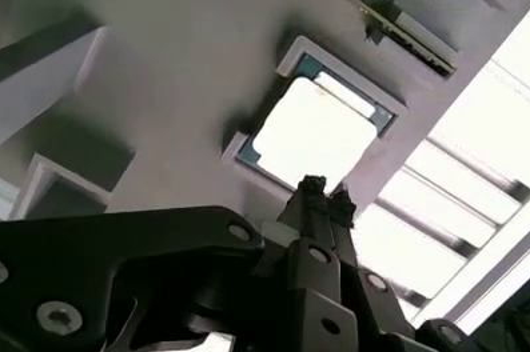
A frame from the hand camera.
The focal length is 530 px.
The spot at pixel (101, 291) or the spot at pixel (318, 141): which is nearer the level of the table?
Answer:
spot at pixel (318, 141)
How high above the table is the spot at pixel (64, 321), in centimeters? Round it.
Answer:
18
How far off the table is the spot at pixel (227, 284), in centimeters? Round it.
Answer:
15
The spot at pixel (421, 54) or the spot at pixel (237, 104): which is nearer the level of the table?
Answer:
spot at pixel (237, 104)
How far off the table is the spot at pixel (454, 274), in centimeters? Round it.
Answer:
0
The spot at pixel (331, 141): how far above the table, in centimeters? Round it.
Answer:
2
